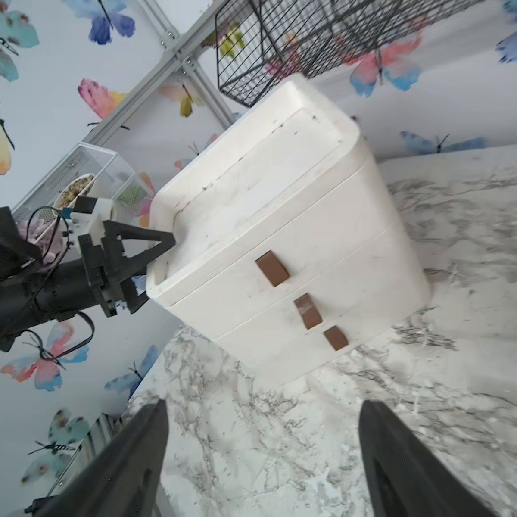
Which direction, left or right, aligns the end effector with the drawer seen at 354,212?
right

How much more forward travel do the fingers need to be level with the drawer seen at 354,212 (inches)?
8.1 inches

